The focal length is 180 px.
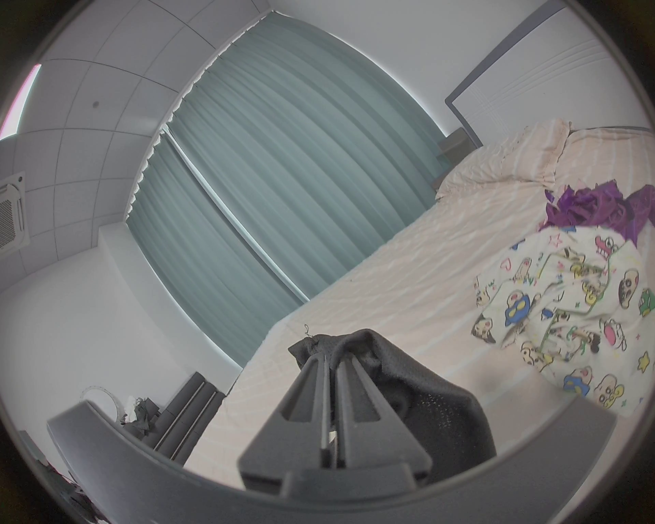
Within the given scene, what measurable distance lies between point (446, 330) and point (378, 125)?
144.0 centimetres

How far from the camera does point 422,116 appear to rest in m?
1.04

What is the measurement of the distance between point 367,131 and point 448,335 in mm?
1417

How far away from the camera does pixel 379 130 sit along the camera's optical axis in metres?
1.12

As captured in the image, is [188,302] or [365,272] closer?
[365,272]

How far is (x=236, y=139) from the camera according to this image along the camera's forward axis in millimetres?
1254

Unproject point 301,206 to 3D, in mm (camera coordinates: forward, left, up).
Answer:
(1375, 207, 447)

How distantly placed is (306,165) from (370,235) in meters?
0.74

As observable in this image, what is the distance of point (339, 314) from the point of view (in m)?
0.72

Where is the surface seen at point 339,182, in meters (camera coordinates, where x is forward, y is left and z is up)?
(1.280, -0.100, 0.614)

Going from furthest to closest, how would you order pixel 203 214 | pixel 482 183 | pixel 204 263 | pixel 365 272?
1. pixel 204 263
2. pixel 203 214
3. pixel 365 272
4. pixel 482 183

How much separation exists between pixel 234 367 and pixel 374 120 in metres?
3.19

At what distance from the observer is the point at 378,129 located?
1.12 metres

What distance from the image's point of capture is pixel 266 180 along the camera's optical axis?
134.1 cm

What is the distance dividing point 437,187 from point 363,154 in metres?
0.62

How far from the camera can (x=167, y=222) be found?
5.234 ft

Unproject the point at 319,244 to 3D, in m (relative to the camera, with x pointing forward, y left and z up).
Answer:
(1.452, 0.058, 0.146)

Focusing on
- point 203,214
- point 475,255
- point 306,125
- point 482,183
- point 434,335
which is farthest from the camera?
point 203,214

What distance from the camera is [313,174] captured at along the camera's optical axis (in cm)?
128.4

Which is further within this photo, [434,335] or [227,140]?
[227,140]

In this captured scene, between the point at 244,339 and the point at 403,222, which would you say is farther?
the point at 244,339

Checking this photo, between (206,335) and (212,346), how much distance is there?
6.45 inches

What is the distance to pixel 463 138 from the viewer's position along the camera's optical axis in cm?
83.2
